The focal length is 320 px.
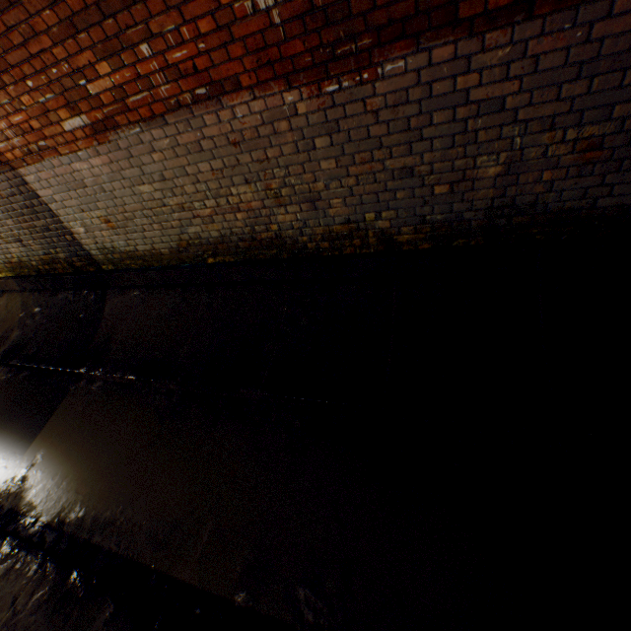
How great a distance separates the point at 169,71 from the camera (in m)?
2.55

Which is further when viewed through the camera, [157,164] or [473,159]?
[157,164]

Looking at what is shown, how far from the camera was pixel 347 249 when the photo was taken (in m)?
3.41

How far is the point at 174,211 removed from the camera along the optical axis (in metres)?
3.67

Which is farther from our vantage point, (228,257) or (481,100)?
(228,257)

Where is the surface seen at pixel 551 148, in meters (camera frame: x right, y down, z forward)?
(1.70, -1.20, 2.27)

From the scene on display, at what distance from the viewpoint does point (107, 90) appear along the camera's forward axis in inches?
110

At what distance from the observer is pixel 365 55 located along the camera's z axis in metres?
2.16

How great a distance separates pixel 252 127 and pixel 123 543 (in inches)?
145

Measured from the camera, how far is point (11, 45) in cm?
268

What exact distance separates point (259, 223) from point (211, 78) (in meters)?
1.31

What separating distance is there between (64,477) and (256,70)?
4.22 metres

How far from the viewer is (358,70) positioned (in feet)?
7.32

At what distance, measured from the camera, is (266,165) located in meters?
2.95

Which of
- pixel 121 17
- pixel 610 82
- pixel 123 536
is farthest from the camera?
pixel 123 536

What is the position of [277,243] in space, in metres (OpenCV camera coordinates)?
(-0.43, -0.83, 3.60)

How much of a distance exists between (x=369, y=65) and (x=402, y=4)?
1.15ft

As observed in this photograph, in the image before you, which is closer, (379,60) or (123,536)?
(379,60)

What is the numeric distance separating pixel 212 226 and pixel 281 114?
5.10 ft

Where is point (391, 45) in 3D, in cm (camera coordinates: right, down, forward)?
(51, -178, 209)

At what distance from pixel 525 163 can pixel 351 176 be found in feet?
4.40

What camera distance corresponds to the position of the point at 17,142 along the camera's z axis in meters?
3.52

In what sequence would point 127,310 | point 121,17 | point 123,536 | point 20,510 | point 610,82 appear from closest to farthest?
point 610,82 → point 121,17 → point 123,536 → point 20,510 → point 127,310
